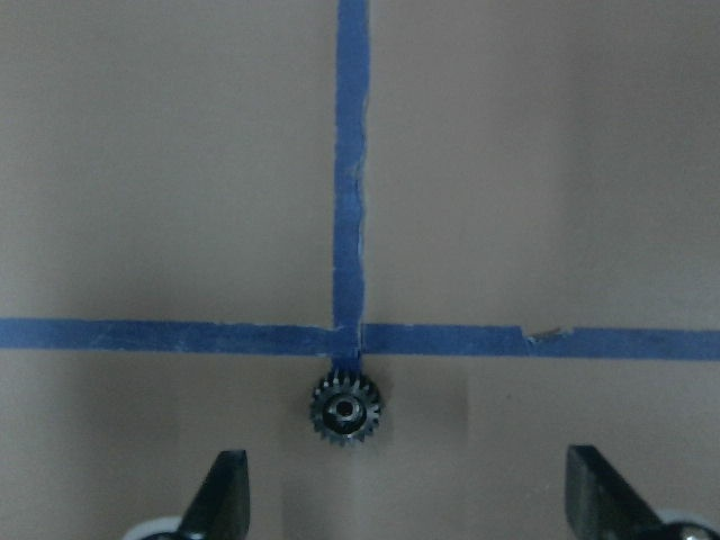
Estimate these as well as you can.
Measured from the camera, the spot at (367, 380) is 0.16 metres away.
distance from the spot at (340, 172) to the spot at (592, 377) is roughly 0.10 metres
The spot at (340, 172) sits 0.16 metres from the camera.
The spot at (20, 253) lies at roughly 0.16 metres from the camera.
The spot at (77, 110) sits 0.16 metres from the camera.
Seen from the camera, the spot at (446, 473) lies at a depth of 0.17 metres.
